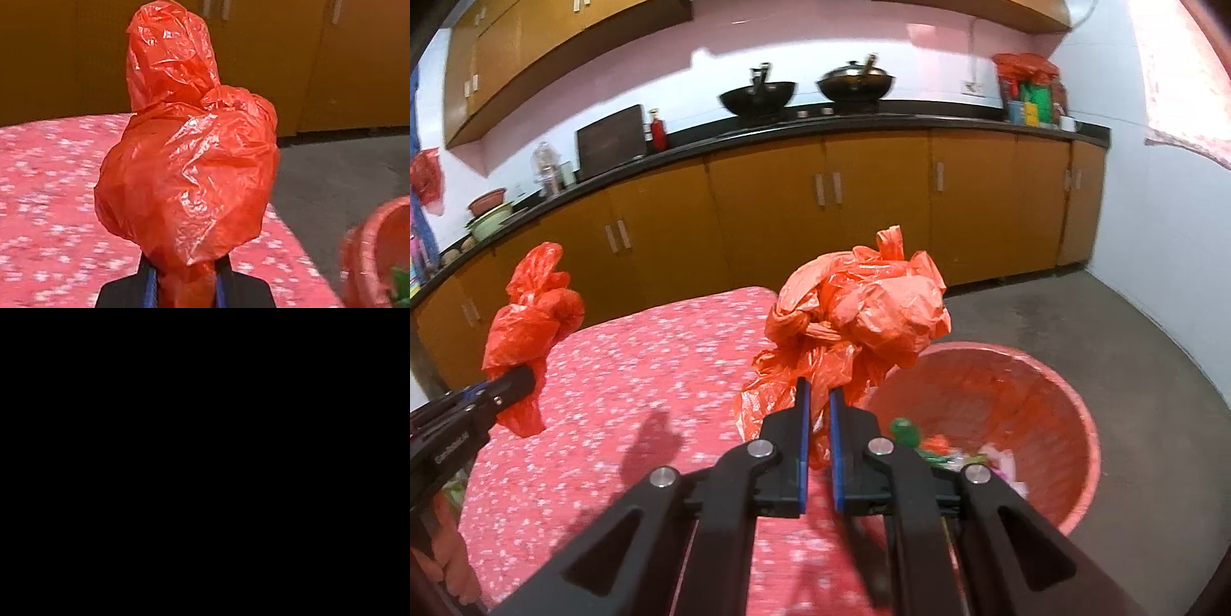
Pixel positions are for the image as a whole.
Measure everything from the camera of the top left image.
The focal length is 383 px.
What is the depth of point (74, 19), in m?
0.92
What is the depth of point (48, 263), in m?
0.30
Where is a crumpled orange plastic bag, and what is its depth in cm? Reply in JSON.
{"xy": [188, 159], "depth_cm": 10.3}
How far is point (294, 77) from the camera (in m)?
1.20
